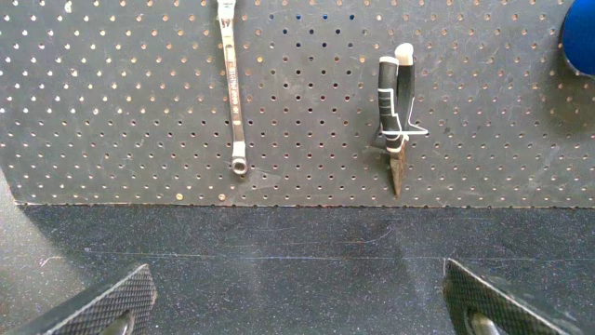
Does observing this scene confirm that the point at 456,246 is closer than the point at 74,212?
Yes

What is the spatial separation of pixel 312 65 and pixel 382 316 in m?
0.240

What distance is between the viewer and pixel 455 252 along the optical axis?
0.304 metres

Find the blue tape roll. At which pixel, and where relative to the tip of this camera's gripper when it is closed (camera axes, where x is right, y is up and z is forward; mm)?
(580,37), offset (267, 156, 181)

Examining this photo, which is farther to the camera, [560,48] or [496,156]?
[496,156]

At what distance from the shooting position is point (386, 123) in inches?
11.44

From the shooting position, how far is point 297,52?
0.302 m

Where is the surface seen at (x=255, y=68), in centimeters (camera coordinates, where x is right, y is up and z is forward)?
(-3.7, 10.2, 30.8)

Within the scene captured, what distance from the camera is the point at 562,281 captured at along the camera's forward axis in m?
0.271

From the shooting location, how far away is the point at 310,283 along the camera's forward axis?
0.274 metres

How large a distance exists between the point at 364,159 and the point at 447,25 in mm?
154

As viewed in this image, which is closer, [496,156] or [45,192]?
[496,156]

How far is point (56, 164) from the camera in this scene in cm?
35.4

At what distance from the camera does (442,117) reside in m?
0.325

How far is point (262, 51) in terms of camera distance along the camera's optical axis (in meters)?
0.302

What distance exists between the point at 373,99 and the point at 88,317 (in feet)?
0.985

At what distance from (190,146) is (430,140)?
0.271m

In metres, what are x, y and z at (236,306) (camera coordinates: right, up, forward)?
(-0.046, -0.117, 0.255)
